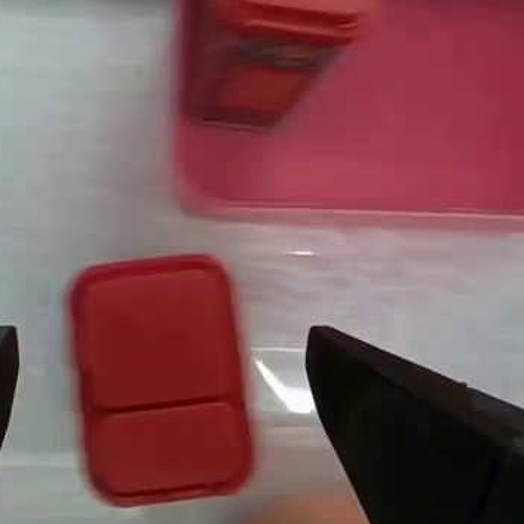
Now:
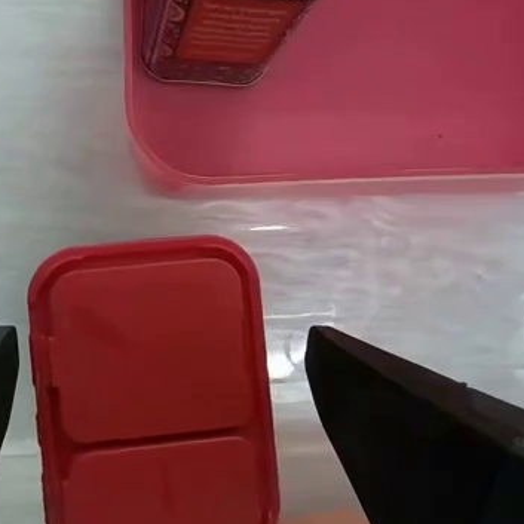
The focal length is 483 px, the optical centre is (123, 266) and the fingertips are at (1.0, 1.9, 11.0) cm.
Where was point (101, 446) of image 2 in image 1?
[121, 410]
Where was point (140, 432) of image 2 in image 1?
[154, 399]
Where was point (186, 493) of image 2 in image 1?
[185, 447]
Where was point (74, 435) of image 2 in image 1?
[103, 402]
